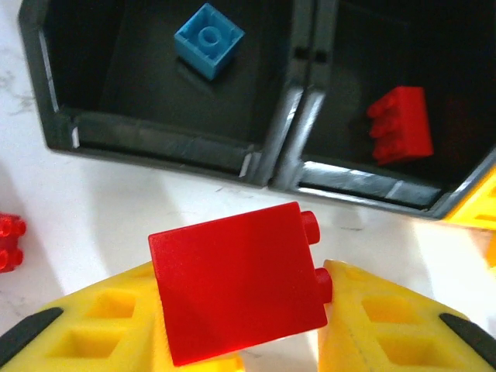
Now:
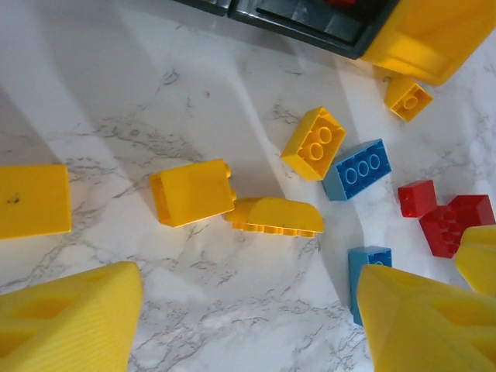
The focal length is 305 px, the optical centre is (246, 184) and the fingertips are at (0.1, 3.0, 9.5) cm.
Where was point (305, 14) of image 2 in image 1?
[360, 183]
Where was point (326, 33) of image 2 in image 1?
[388, 199]
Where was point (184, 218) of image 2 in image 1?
out of view
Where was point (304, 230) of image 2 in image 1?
out of view
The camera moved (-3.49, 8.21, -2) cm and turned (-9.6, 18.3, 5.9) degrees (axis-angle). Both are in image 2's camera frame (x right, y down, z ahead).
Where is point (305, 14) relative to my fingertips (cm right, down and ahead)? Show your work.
In image 1: (360, 183)
Lens distortion: small
Corrected for the turn = (360, 183) rotated by (9.6, -18.3, -5.9) degrees = (255, 126)
Shift in y = 126 - 14 = 112 px
Pixels from centre = 126 - 184 = -58 px
Depth = (focal length · move down - pixels from centre · move ahead) / shift = (305 · 8.21 - (-58) · (-2)) / 112 = (2504.05 - 116) / 112 = 2388.05 / 112 = 21.3 cm
Right of the camera ≈ 4.1 cm
Down from the camera ≈ -12.1 cm
From the fingertips = (right, down, depth) - fingertips = (4.1, -12.1, 21.3) - (0.1, 3.0, 9.5) = (4.0, -15.1, 11.8) cm
Between the fingers? no
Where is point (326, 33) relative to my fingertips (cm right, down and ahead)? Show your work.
In image 1: (388, 199)
Lens distortion: small
Corrected for the turn = (388, 199) rotated by (9.6, -18.3, -5.9) degrees = (281, 140)
Shift in y = 140 - 33 = 107 px
Pixels from centre = 140 - 184 = -44 px
Depth = (focal length · move down - pixels from centre · move ahead) / shift = (305 · 8.21 - (-44) · (-2)) / 107 = (2504.05 - 88) / 107 = 2416.05 / 107 = 22.6 cm
Right of the camera ≈ 6.0 cm
Down from the camera ≈ -11.4 cm
From the fingertips = (right, down, depth) - fingertips = (6.0, -11.4, 22.6) - (0.1, 3.0, 9.5) = (5.9, -14.4, 13.1) cm
Between the fingers? no
